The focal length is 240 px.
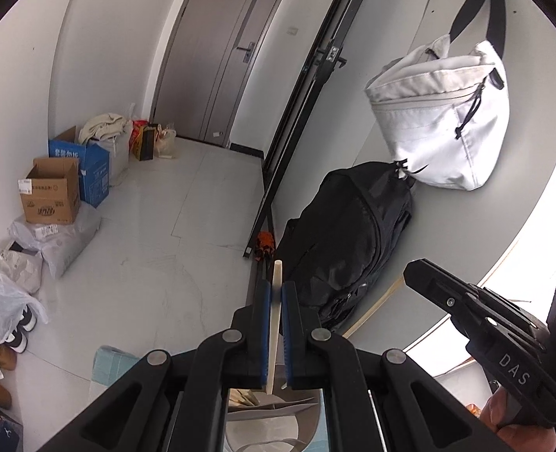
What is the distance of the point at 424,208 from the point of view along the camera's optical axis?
0.41 meters

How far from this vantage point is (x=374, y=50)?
0.66 meters

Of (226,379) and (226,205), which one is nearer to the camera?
(226,379)

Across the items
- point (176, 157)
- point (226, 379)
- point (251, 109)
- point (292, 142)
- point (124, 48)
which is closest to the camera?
point (226, 379)

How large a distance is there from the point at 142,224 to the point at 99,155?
434mm

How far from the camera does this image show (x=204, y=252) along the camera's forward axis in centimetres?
111.3

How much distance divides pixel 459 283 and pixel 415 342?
0.34 m

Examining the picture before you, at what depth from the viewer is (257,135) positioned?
226.9 cm

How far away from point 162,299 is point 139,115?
1875 millimetres

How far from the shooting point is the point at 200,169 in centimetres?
176.2

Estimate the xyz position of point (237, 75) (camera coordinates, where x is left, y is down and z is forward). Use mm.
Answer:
(366, -1390, 1890)

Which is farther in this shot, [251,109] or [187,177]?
[251,109]

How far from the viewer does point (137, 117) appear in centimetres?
182.7

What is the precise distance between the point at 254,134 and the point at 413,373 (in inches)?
95.25

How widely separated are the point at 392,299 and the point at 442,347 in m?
0.15

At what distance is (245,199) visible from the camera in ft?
5.38

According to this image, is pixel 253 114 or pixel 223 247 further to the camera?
pixel 253 114

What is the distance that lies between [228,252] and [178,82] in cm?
177.5

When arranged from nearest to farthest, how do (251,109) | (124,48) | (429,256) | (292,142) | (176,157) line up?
(429,256)
(292,142)
(124,48)
(176,157)
(251,109)

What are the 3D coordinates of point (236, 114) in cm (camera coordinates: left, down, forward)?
(39.7, -107.9, 212.4)

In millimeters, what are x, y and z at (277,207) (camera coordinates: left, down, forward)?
(3, -106, 1423)

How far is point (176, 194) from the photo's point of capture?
4.582 feet

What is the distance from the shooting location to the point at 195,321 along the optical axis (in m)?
0.82
